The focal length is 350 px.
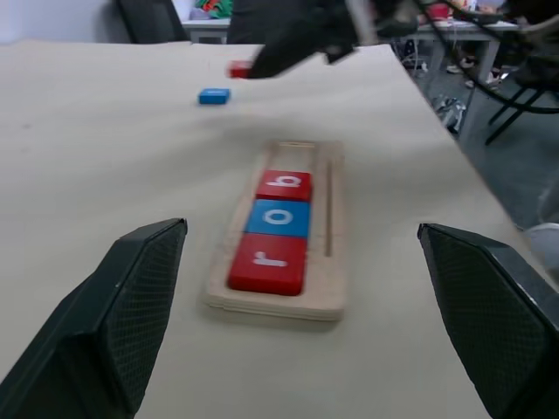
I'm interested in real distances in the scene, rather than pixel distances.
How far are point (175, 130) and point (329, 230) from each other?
197 millimetres

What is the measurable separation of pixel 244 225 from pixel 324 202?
0.159ft

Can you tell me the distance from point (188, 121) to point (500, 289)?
1.010ft

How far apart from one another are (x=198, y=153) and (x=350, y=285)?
0.546ft

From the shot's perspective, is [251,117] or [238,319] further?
[251,117]

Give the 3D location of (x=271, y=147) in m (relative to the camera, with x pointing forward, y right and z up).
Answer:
(0.263, -0.006, 0.050)

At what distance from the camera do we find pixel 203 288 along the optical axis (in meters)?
0.156

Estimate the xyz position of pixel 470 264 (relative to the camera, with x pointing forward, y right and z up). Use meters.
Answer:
(0.076, 0.043, -0.012)

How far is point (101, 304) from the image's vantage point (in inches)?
2.30

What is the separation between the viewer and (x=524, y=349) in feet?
0.197

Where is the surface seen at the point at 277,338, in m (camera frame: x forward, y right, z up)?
(0.135, -0.001, -0.050)

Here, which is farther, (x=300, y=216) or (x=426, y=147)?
(x=426, y=147)

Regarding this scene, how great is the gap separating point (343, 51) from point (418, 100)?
0.167 metres

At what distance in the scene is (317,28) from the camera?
9.42 inches

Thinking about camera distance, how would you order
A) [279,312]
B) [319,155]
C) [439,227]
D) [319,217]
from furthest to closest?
[319,155] > [319,217] > [279,312] > [439,227]

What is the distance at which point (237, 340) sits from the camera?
13.4cm

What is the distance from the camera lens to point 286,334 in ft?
0.445

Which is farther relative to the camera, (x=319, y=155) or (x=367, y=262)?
(x=319, y=155)

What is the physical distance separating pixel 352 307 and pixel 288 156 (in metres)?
0.130

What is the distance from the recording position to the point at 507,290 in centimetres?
6.5

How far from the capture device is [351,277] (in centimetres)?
16.3

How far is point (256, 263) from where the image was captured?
0.478 ft

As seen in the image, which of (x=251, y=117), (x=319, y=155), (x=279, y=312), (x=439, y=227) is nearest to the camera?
(x=439, y=227)
